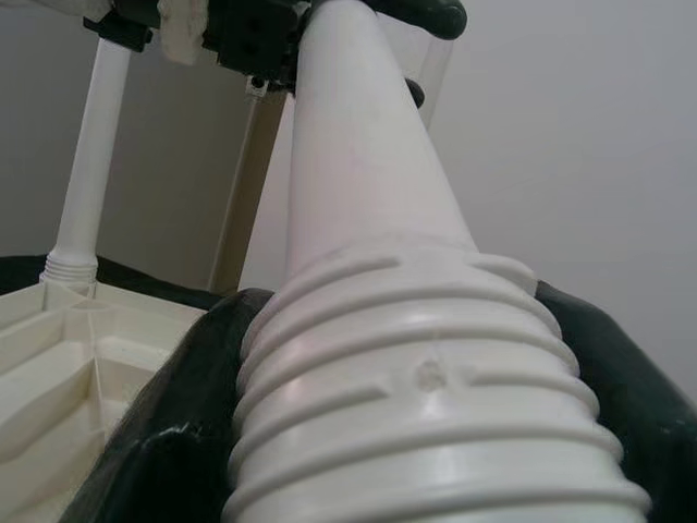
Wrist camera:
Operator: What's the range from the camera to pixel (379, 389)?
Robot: 56 millimetres
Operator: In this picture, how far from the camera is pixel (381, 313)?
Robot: 58 millimetres
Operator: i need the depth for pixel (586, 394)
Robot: 62 millimetres
